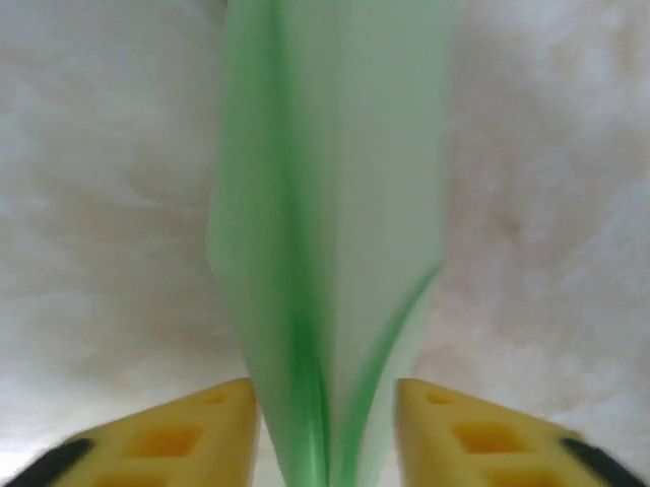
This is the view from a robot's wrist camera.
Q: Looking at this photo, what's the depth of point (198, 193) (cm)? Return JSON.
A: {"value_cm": 11.7}
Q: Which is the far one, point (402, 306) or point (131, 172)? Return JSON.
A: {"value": "point (402, 306)"}
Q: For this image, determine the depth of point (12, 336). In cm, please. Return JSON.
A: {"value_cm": 9.8}
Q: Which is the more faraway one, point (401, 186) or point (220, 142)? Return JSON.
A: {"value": "point (401, 186)"}
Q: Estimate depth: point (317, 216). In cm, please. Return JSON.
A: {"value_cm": 13.6}
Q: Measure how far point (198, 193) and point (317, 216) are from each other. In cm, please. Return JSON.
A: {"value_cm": 4.0}
